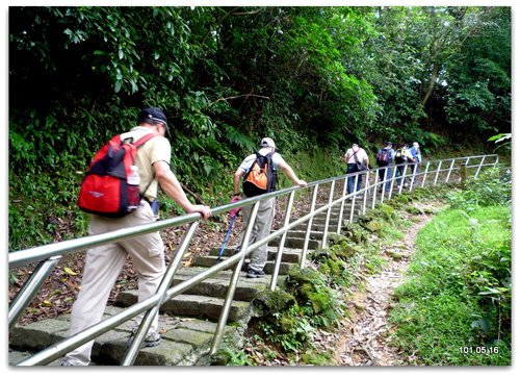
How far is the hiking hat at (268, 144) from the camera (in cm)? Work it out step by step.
Edges: (259, 145), (275, 145)
Real size ≈ 16.8 cm
Size in pixels = 275 − 259 = 16 px
Focal length ≈ 380 px
Distance = focal length × real size / size in pixels = 380 × 16.8 / 16 = 399.0 cm
